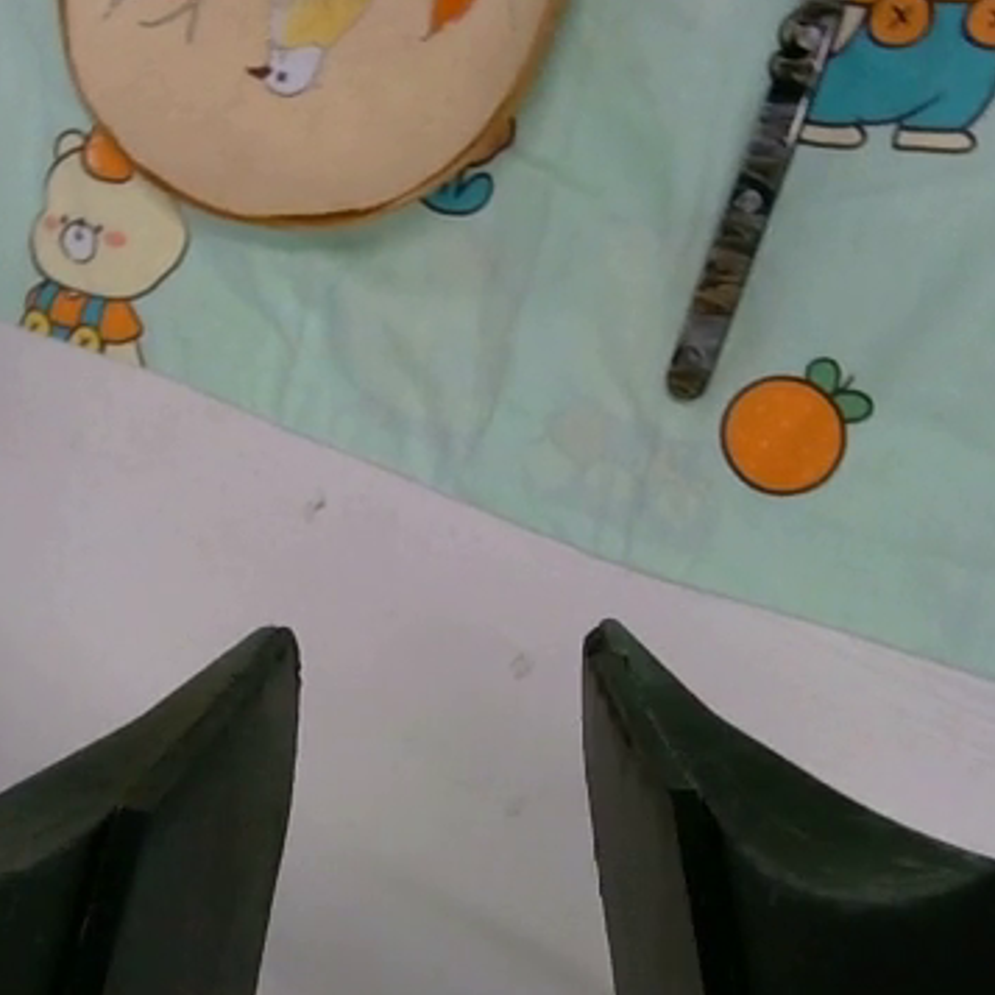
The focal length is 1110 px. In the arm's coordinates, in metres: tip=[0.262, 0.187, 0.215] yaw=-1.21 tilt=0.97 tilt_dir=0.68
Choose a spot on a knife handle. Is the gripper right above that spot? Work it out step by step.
Knife handle: at (809, 32)
Going straight down, the gripper lands at: (730, 578)
Gap right in the image ≈ 0.027 m
Gap up in the image ≈ 0.149 m
Image right, in the arm's axes = (cos(yaw), sin(yaw)) = (cos(-1.21), sin(-1.21)) = (0.353, -0.936)
Image up, in the arm's axes = (-sin(yaw), cos(yaw)) = (0.936, 0.353)
Move = gap right · image right + gap up · image up = 0.027 · (0.353, -0.936) + 0.149 · (0.936, 0.353) = (0.149, 0.027) m
Goal = tip + move = (0.262, 0.187) + (0.149, 0.027) = (0.411, 0.214) m
Distance to move = √(0.149² + 0.027²) = 0.151 m
Lined up (within 0.02 m)? 0.151 ≥ 0.02, so no
